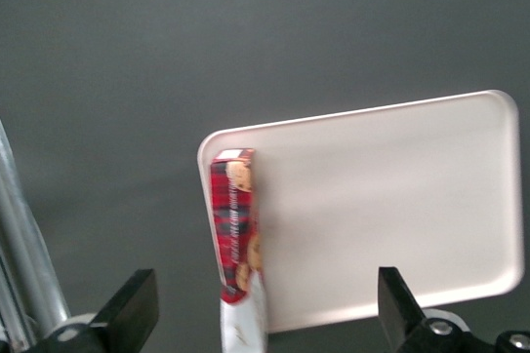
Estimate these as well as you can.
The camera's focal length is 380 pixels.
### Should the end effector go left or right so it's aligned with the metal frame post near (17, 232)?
left

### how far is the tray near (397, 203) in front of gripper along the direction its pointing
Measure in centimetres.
28.3

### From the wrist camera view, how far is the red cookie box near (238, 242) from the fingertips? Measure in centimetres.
21.5

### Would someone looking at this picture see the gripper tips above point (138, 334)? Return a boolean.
True

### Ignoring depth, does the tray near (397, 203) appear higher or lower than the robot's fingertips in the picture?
Higher

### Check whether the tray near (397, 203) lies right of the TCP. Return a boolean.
True

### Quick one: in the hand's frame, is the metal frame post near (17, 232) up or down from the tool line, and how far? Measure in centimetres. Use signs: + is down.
9.1

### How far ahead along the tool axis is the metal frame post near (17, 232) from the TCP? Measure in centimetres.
26.7

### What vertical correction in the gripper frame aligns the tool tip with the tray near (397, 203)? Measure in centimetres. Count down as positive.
6.1

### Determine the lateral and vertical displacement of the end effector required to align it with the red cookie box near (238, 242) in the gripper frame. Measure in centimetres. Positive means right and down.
-4.0, 7.3

